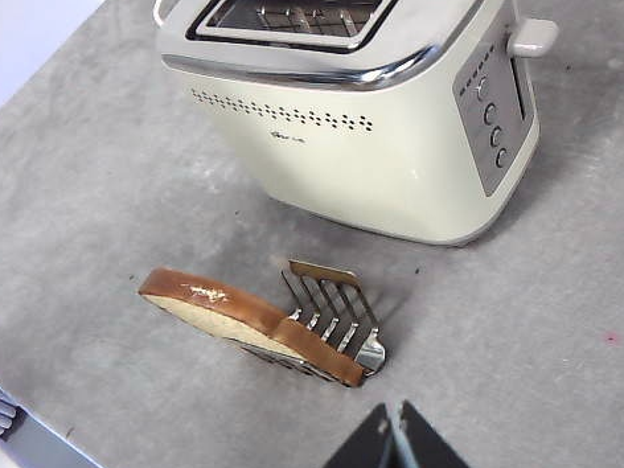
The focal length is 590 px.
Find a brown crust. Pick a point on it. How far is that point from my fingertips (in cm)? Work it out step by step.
Where the fingertips would meet: pixel (398, 446), depth ≈ 12.3 cm
Brown crust: pixel (205, 292), depth ≈ 34.9 cm
Forward = object depth - fingertip depth = 34.9 - 12.3 = 22.6 cm
Right of the fingertips ≈ -11.1 cm
Down from the fingertips ≈ -3.6 cm
Total distance = sqrt(forward^2 + right^2 + down^2) = sqrt(22.6^2 + (-11.1)^2 + (-3.6)^2) = 25.4 cm
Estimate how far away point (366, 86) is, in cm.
34.0
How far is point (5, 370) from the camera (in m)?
0.58
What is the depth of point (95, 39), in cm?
88.7
